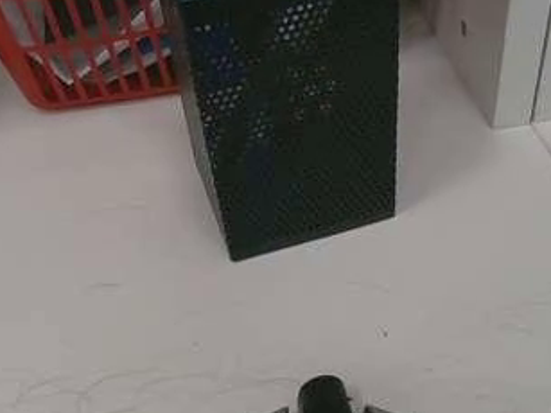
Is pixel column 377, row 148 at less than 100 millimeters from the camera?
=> no
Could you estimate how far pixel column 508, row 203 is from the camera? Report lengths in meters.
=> 0.295
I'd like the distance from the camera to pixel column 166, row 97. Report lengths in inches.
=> 15.1
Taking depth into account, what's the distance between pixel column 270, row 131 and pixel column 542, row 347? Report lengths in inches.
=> 4.8
